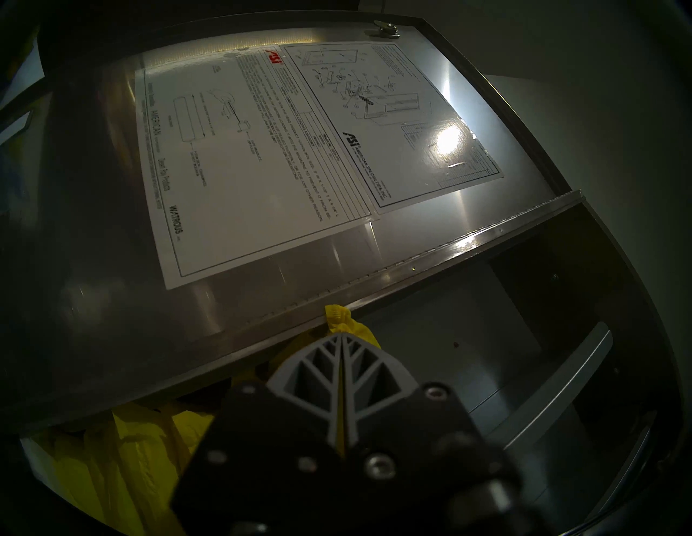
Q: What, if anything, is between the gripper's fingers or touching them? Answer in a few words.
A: Apparently something yellow
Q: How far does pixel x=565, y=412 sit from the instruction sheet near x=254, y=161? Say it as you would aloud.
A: thirty-seven centimetres
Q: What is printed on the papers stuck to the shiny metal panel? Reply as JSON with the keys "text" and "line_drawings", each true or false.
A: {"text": true, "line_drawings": true}
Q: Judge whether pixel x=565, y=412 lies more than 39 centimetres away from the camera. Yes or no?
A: no
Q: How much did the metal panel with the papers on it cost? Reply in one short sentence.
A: The photo doesn't show what the metal panel cost, so I can't tell.
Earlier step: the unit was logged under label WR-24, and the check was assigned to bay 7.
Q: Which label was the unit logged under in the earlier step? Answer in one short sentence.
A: The unit was logged under label WR-24.
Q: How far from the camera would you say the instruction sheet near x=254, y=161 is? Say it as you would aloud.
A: seventeen centimetres
